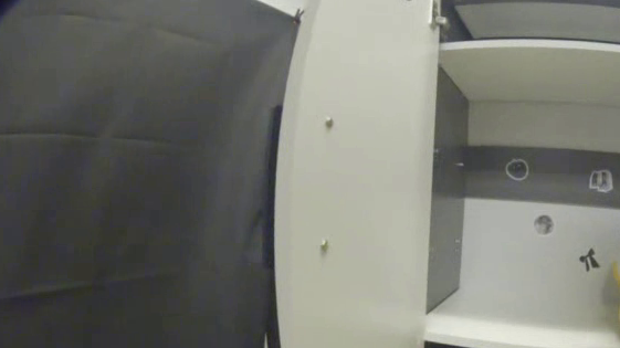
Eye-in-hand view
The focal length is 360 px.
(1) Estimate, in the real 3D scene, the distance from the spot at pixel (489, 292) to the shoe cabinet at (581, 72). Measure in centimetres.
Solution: 51.6 cm
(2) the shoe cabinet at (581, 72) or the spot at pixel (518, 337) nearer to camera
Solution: the spot at pixel (518, 337)
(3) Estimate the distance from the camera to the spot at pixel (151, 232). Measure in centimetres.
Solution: 91.2 cm
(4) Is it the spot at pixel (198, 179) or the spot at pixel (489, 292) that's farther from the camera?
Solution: the spot at pixel (198, 179)
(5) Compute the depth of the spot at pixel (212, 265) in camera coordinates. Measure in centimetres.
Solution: 97.1 cm
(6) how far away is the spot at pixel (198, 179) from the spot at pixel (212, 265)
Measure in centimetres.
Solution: 28.5 cm
